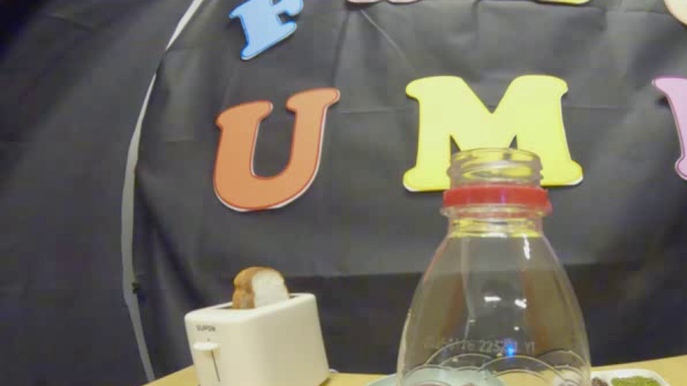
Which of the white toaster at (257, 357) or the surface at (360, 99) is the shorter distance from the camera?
The white toaster at (257, 357).
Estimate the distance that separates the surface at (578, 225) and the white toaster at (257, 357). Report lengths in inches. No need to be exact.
Approx. 23 in.
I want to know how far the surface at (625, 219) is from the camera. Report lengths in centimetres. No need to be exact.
Approx. 55 cm.
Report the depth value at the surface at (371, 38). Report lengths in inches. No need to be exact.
Approx. 34 in.
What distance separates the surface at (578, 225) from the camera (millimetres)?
Approx. 581 mm.
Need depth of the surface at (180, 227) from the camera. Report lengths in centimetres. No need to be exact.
Approx. 86 cm.
